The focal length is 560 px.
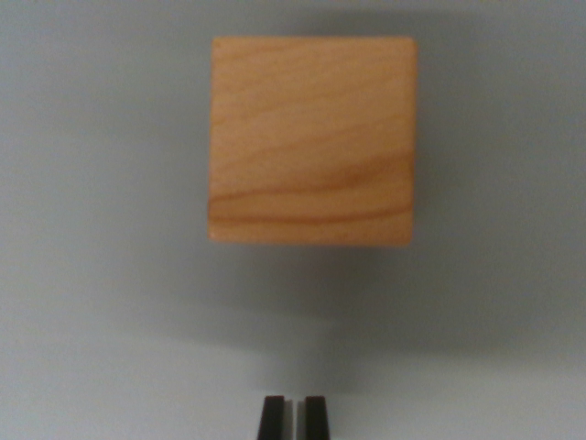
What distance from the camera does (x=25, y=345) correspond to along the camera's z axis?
16.5 centimetres

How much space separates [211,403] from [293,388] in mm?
24

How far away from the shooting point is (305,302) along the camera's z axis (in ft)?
0.529

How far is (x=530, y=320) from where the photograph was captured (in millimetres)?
159

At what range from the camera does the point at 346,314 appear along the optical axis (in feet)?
0.528

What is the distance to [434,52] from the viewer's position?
160mm

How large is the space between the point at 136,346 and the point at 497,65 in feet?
0.429

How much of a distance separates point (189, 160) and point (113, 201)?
0.082 ft

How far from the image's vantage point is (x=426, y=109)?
0.160 metres

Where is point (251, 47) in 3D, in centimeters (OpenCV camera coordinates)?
(-1.0, -3.8, 11.9)

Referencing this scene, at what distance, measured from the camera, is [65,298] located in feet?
0.540

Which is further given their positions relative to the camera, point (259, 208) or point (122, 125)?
point (122, 125)

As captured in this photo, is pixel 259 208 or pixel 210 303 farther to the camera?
pixel 210 303

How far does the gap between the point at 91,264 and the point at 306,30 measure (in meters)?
0.092

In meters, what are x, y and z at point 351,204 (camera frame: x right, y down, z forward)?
(0.012, -0.004, 0.118)

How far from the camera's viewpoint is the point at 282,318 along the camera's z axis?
16.2cm

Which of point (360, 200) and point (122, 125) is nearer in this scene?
point (360, 200)

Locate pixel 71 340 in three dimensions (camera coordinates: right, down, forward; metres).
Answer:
(-0.066, 0.033, 0.164)

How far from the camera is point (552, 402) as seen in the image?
6.24 inches

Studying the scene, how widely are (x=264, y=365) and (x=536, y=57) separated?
11.6cm

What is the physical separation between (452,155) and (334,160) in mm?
55
